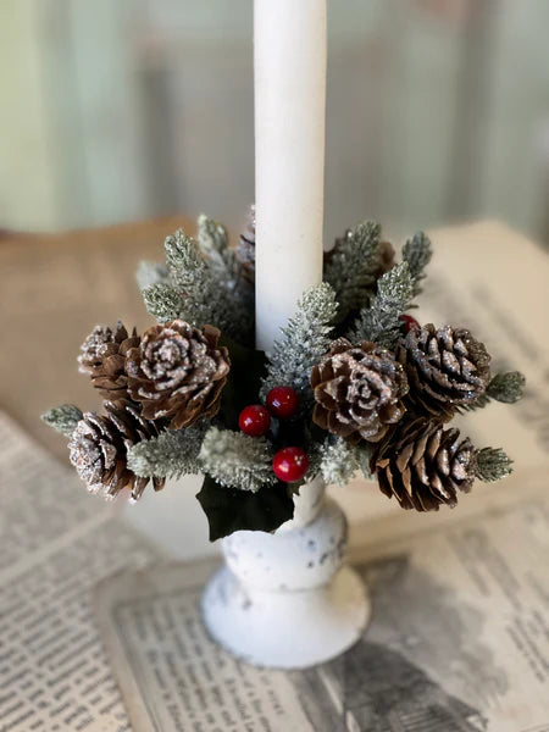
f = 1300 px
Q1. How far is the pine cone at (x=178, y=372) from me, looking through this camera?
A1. around 36 centimetres

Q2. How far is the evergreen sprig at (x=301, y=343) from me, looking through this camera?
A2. around 38 centimetres

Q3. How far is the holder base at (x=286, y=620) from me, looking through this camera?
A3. around 45 centimetres

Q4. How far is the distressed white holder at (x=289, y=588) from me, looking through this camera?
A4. around 44 centimetres

